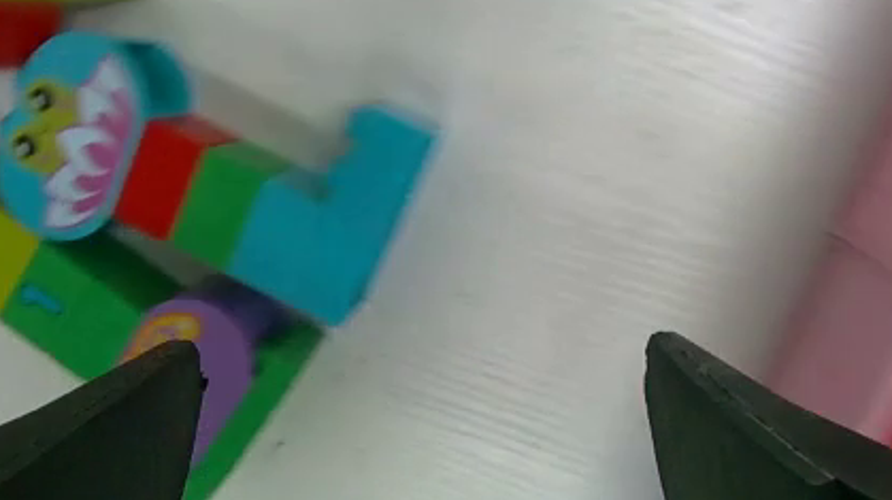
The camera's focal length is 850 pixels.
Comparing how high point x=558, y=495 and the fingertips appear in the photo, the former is lower.
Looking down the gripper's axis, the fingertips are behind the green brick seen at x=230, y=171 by 9 cm.
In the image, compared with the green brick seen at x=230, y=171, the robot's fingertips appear lower.
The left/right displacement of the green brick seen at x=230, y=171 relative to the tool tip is 6 cm left.
